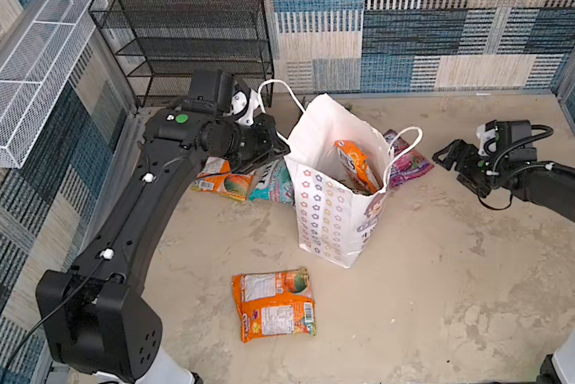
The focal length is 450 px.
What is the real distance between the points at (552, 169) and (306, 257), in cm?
50.5
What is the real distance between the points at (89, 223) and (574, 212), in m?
0.998
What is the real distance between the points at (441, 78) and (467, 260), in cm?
53.0
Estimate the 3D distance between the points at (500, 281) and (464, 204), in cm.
18.3
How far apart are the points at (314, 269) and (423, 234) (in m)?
0.251
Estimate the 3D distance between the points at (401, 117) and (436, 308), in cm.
51.2
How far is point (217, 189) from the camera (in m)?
1.017
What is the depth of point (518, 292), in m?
0.897
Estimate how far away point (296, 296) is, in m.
0.856
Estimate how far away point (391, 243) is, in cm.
95.9
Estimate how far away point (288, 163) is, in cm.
78.4
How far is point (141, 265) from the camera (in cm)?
46.9
